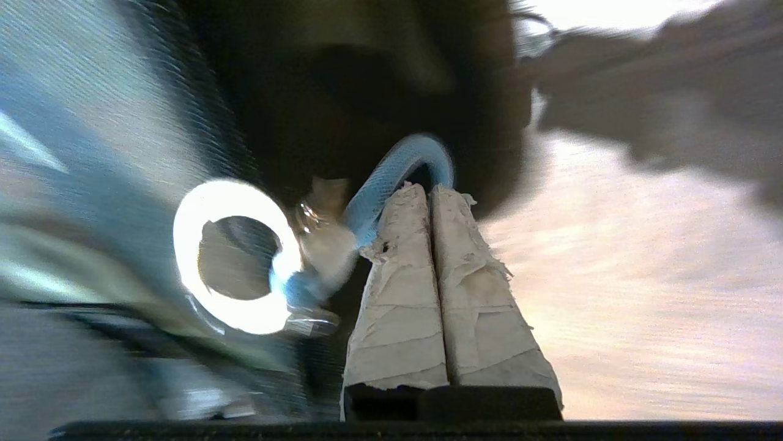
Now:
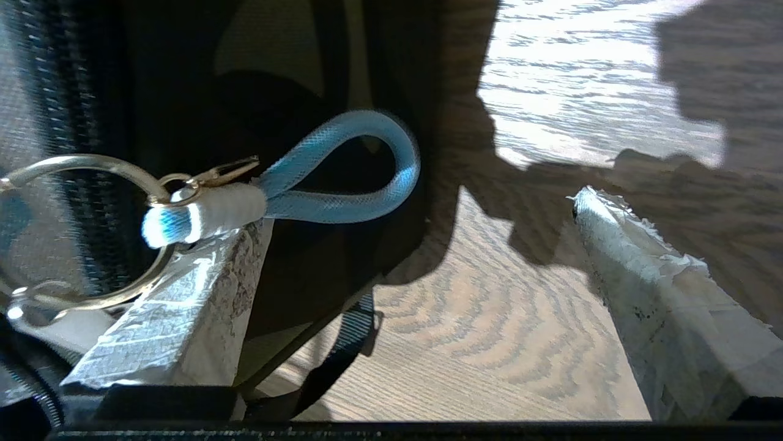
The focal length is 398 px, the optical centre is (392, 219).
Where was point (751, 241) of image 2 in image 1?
out of view
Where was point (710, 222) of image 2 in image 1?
out of view
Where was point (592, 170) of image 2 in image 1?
[687, 17]
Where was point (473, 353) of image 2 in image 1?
[603, 259]
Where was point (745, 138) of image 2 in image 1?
out of view
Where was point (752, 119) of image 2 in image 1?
out of view
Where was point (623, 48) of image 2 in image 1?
out of view
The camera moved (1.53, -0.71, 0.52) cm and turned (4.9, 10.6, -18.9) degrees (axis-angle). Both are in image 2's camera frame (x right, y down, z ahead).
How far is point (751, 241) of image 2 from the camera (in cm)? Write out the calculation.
Same point in image 1: out of view, so can't triangulate
Depth ≈ 17.4 cm
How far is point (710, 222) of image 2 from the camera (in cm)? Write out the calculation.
Same point in image 1: out of view, so can't triangulate
Depth ≈ 17.9 cm
